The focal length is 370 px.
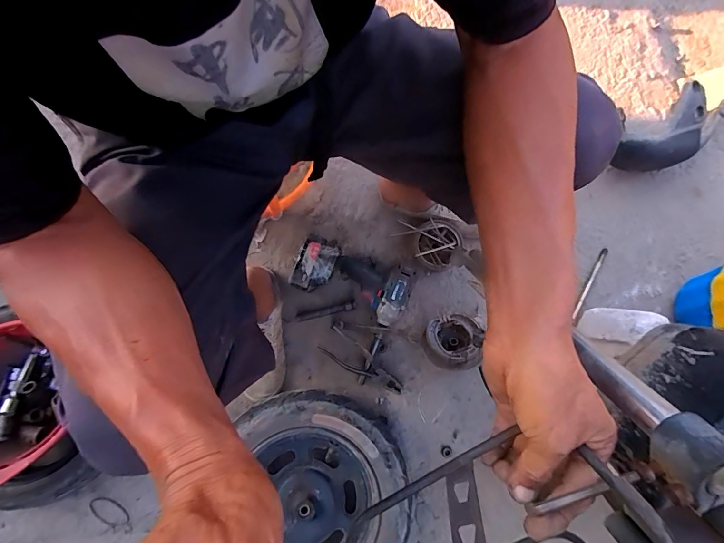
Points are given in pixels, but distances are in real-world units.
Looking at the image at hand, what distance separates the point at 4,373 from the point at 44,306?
23.93 inches

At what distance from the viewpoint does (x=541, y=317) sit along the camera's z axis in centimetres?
25.0

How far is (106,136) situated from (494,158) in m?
0.414

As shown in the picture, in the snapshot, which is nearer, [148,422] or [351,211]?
[148,422]

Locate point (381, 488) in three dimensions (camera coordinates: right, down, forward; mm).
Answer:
(35, 392, 667)

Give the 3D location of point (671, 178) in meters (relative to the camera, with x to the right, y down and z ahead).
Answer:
(0.740, -0.222, 0.881)

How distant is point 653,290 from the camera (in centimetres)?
83.1

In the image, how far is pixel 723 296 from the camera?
2.239ft

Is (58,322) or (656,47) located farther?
(656,47)

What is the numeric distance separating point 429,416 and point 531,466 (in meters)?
0.534

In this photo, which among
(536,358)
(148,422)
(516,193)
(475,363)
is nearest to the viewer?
(148,422)

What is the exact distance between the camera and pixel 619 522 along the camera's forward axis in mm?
238

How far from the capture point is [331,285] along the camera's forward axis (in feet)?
2.630

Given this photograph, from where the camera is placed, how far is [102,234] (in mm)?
290

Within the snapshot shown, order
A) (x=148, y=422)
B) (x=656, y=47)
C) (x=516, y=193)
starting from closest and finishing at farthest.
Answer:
(x=148, y=422) < (x=516, y=193) < (x=656, y=47)

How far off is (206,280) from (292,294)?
0.419m

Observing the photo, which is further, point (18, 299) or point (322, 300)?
point (322, 300)

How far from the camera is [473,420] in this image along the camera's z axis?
770 mm

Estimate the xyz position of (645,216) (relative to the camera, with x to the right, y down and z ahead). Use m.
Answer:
(0.670, -0.130, 0.870)

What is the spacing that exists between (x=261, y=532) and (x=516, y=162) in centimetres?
28.0

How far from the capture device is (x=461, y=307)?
805 millimetres

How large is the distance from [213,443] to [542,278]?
237mm

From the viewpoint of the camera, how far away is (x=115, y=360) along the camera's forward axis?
23.9 centimetres
